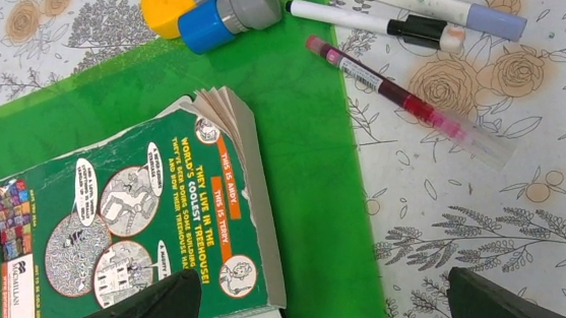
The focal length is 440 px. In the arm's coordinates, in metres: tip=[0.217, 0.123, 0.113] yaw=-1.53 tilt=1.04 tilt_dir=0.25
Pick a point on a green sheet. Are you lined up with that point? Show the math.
Green sheet: pixel (290, 87)
Going straight down, the gripper lands at: (389, 281)
Offset right in the image ≈ -0.061 m
Offset up in the image ≈ 0.125 m
Image right, in the arm's axes = (cos(yaw), sin(yaw)) = (cos(-1.53), sin(-1.53)) = (0.041, -0.999)
Image up, in the arm's axes = (-sin(yaw), cos(yaw)) = (0.999, 0.041)
Move = offset right * image right + offset up * image up = -0.061 * (0.041, -0.999) + 0.125 * (0.999, 0.041) = (0.122, 0.066) m
Target = tip + move = (0.217, 0.123) + (0.122, 0.066) = (0.339, 0.189) m
Length of the move = sqrt(0.122^2 + 0.066^2) = 0.139 m
Lined up (within 0.02 m)? 0.139 >= 0.02, so no
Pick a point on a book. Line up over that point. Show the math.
Book: pixel (145, 205)
Going straight down, the gripper lands at: (389, 281)
Offset right in the image ≈ -0.140 m
Offset up in the image ≈ 0.047 m
Image right, in the arm's axes = (cos(yaw), sin(yaw)) = (cos(-1.53), sin(-1.53)) = (0.041, -0.999)
Image up, in the arm's axes = (-sin(yaw), cos(yaw)) = (0.999, 0.041)
Move = offset right * image right + offset up * image up = -0.140 * (0.041, -0.999) + 0.047 * (0.999, 0.041) = (0.041, 0.142) m
Target = tip + move = (0.217, 0.123) + (0.041, 0.142) = (0.258, 0.265) m
Length of the move = sqrt(0.041^2 + 0.142^2) = 0.148 m
Lined up already (within 0.02 m)? 0.148 >= 0.02, so no
